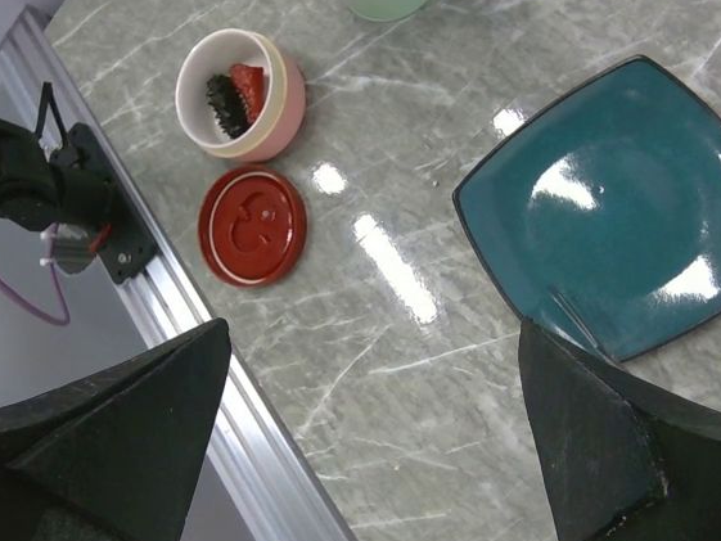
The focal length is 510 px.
distance from camera to point (72,513) ... 81 mm
range to point (13,523) ... 70 mm
far object point (184,300) vs point (572,249) ... point (184,300)
3D distance between point (184,300) and point (13,523) ... 492 mm
point (315,177) depth estimate ... 478 mm
point (160,148) camera range ... 565 mm
